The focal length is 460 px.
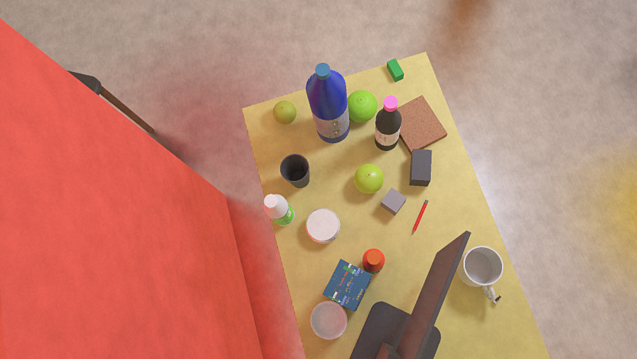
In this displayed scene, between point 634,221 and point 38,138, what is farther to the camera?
point 634,221

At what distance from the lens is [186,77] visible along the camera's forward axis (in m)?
2.127

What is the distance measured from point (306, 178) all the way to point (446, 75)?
1.164 meters

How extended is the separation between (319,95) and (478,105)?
1211 millimetres

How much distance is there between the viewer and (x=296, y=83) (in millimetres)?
2061

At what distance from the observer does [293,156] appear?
43.26 inches

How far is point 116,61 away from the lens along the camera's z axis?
2189 mm

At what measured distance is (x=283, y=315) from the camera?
5.894 ft

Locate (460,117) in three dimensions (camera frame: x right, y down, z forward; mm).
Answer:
(605, -265, 1941)

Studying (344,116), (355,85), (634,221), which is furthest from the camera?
(634,221)

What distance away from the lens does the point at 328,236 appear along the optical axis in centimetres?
109.8

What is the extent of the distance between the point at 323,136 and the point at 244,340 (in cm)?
83.9

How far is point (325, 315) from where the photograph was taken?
1.079 meters

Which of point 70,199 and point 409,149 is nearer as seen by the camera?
point 70,199

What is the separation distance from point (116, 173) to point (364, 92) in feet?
2.020

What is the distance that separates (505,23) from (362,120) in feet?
4.144

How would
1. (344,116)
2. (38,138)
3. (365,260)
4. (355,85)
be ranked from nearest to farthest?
(38,138), (365,260), (344,116), (355,85)

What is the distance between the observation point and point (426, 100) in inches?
46.40

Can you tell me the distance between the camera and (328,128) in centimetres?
109.7

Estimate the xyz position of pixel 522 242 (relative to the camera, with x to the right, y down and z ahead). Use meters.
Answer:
(0.799, 0.246, 1.779)

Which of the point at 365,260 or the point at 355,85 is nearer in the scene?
the point at 365,260

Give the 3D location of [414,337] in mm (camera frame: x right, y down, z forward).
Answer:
(161, 265, 761)

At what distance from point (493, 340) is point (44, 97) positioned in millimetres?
1045
